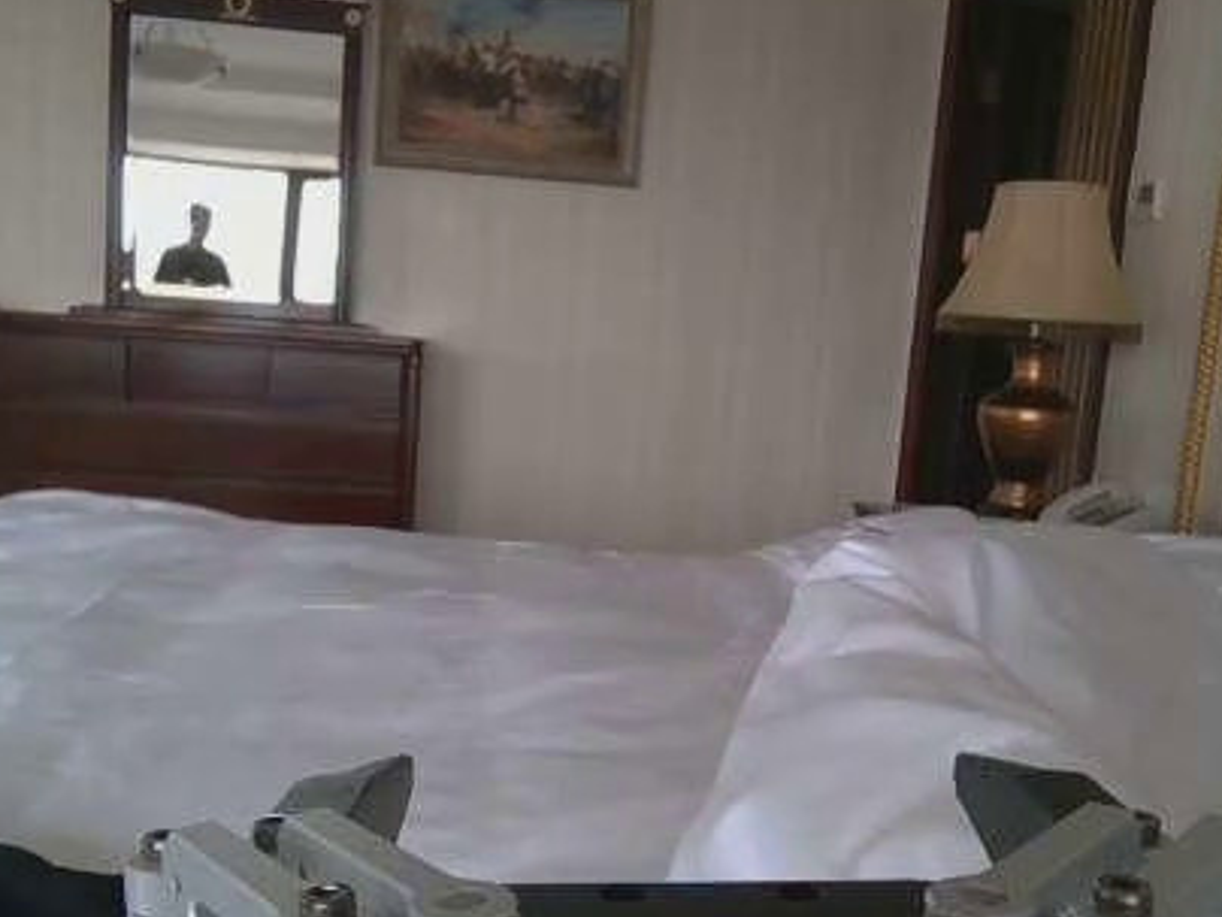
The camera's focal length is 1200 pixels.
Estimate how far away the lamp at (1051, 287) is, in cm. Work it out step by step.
True size: about 58.9 cm
Edge pixels: (981, 440), (1099, 184)
Apparent size = sqrt((1099 - 981)^2 + (440 - 184)^2) = 282 px
Distance from the camera = focal length * true size / apparent size = 1200 * 58.9 / 282 = 250.6 cm
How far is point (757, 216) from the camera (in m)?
3.784
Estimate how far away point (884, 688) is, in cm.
46.1
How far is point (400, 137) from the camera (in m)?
3.581
